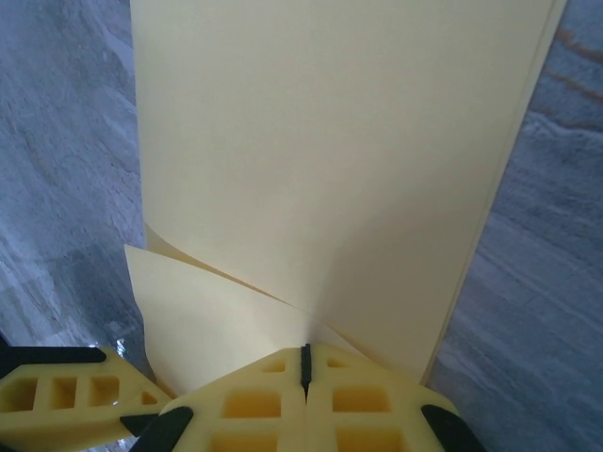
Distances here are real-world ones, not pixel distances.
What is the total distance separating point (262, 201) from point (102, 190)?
0.262 ft

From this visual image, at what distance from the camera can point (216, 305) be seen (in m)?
0.11

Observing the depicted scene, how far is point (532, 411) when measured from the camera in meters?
0.07

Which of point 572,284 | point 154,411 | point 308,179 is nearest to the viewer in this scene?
point 572,284

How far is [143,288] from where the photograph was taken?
0.14 metres

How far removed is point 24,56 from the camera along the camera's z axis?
5.68 inches

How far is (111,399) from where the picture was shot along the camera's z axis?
14.3 cm

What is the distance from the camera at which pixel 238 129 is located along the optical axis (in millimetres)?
89

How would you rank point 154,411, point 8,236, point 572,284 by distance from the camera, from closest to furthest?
1. point 572,284
2. point 154,411
3. point 8,236

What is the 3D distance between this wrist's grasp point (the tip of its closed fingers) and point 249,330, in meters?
0.02

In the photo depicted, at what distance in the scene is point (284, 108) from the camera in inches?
3.15

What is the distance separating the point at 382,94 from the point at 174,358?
0.389ft

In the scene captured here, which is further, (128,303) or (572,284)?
(128,303)

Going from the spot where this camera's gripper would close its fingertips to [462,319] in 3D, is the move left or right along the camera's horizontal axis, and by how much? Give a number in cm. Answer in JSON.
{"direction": "right", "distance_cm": 2.9}

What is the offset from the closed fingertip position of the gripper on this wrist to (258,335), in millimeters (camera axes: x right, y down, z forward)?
(-14, -4, 11)

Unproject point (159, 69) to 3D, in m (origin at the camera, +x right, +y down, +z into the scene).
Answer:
(-0.039, -0.043, 0.100)

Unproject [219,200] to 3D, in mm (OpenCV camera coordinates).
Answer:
(-23, -7, 100)

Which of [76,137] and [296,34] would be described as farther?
[76,137]

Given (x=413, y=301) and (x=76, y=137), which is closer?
(x=413, y=301)

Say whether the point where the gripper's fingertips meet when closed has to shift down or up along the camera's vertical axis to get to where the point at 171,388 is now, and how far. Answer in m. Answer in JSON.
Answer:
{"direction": "down", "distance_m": 0.030}

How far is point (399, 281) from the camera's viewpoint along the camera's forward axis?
75 millimetres

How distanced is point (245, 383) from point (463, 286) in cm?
4.5

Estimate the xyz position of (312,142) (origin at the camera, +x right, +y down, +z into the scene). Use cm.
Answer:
(0.2, -1.8, 7.8)

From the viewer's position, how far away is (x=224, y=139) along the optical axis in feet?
0.30

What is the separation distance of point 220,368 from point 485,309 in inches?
3.46

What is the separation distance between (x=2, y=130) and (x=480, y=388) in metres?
0.23

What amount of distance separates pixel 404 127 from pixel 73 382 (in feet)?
0.46
